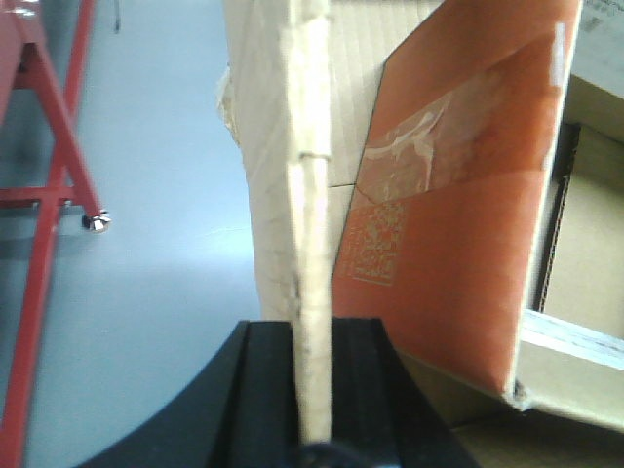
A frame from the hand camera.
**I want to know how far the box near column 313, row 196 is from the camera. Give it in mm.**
88 mm.

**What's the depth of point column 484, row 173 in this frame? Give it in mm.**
The camera is 188 mm from point column 484, row 173.

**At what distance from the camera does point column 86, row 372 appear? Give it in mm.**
999 mm, roughly.

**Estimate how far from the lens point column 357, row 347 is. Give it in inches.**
It's roughly 3.8 in from the lens.

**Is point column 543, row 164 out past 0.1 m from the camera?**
yes

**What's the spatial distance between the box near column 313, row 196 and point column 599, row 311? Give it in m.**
roughly 0.300 m

